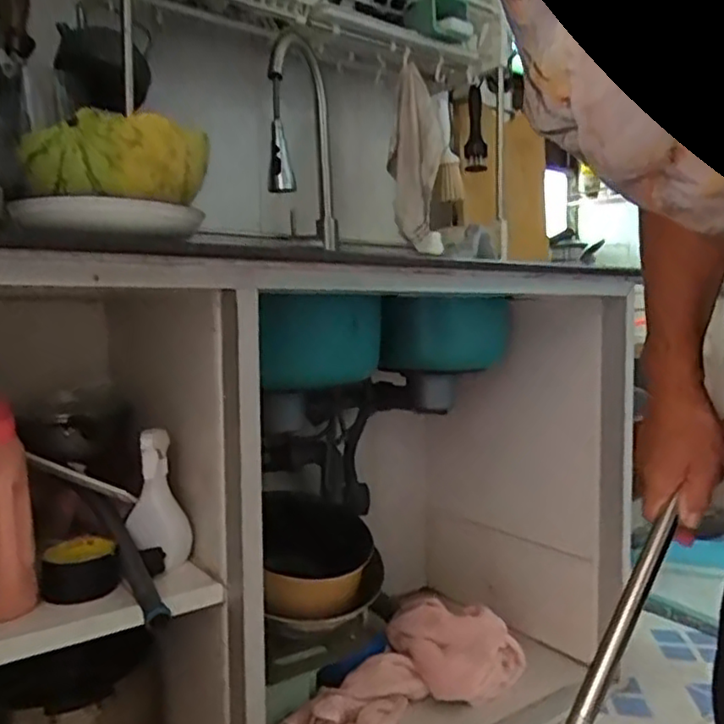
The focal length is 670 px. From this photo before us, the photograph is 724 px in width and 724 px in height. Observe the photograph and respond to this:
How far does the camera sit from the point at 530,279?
43.22 inches

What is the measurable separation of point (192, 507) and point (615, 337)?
0.823 meters

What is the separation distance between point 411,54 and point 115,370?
2.908 feet

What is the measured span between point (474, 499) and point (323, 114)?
946 mm

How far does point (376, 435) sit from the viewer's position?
5.126 feet

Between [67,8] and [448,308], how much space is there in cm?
84.2

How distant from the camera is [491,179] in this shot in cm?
152.0

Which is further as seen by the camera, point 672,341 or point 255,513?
point 255,513

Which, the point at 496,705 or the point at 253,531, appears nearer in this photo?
the point at 253,531

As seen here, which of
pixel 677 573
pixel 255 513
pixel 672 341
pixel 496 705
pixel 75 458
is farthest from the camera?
pixel 677 573

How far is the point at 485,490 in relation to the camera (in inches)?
64.24

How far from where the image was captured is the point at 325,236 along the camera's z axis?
4.625 ft

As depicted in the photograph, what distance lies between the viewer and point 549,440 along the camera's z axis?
1631 millimetres

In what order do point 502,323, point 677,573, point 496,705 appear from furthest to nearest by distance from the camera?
point 677,573, point 502,323, point 496,705

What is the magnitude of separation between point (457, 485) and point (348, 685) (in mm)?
618

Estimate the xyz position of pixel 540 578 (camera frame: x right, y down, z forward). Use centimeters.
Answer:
(38.2, 46.2, 143.9)

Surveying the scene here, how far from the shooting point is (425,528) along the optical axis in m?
1.608

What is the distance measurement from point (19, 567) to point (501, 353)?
3.054ft

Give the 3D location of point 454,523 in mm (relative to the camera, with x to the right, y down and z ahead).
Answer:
(223, 387, 1618)

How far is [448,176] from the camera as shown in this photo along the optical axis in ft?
4.618

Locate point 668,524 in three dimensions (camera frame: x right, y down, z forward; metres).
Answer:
(0.260, 0.138, 0.571)

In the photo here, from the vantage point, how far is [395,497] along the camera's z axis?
159.6cm
